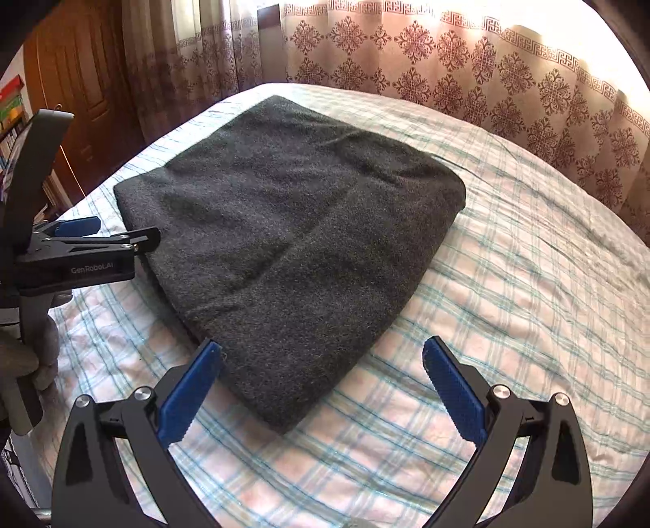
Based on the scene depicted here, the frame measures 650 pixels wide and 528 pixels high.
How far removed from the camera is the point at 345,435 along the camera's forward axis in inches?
4.98

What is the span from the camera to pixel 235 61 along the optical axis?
75.2 cm

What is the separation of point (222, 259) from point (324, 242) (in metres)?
0.07

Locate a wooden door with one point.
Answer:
(81, 81)

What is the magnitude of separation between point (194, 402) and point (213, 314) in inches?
2.32

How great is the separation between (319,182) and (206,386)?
0.525 feet

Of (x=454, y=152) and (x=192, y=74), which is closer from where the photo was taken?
(x=454, y=152)

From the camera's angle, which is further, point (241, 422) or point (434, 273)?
point (434, 273)

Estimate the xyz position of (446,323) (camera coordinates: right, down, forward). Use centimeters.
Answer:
(9.4, 4.2, 16.7)

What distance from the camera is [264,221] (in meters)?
0.17

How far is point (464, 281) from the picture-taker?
0.19 m

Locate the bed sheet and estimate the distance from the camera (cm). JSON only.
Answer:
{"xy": [528, 284], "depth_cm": 18.0}

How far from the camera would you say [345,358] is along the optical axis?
0.12m

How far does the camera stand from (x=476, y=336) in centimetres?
15.8

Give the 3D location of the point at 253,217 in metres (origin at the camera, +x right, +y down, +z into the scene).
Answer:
(-0.049, -0.036, 0.175)

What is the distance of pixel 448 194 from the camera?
0.19 meters

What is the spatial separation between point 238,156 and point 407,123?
312 millimetres

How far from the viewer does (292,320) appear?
13.0 cm

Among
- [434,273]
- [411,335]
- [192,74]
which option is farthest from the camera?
[192,74]
